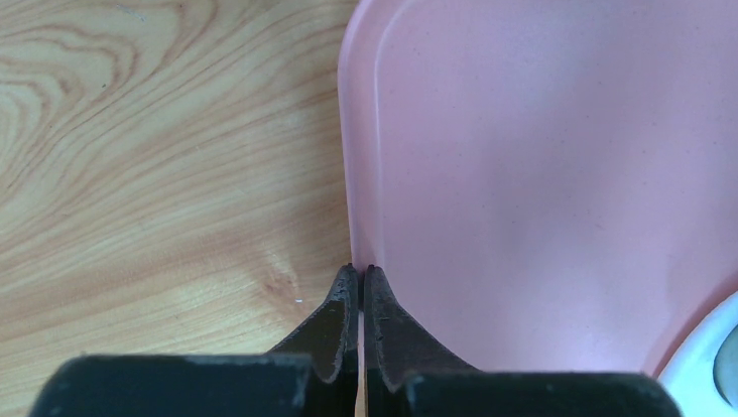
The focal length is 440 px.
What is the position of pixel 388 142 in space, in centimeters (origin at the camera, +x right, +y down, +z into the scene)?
(0.6, -2.0, 13.6)

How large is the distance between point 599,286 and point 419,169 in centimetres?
7.7

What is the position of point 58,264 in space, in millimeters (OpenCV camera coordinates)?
(-118, 21, 163)

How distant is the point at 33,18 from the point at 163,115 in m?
0.04

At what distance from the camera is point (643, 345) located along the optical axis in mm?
159

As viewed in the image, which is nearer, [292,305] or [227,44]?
[227,44]

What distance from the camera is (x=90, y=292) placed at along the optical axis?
16.8 cm

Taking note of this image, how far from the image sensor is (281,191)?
5.73 inches

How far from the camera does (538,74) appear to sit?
4.93 inches

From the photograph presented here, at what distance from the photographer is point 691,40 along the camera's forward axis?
0.12 meters

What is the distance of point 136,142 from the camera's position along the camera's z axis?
0.14 m

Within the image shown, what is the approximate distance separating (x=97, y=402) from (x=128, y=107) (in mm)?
127

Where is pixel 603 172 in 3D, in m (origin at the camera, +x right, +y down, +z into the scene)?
(0.073, -0.011, 0.136)

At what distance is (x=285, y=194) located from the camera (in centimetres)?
14.6

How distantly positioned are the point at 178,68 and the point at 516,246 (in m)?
0.12

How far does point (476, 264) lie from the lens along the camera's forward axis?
15.1 centimetres

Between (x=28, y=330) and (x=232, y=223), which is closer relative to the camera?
(x=232, y=223)

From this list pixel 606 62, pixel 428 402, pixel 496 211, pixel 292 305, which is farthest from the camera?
pixel 292 305

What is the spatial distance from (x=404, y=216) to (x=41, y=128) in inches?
4.79

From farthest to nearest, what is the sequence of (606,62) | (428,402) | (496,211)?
1. (496,211)
2. (606,62)
3. (428,402)

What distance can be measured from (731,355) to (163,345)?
0.21m

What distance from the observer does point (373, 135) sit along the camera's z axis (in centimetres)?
13.6

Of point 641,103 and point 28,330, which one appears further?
point 28,330
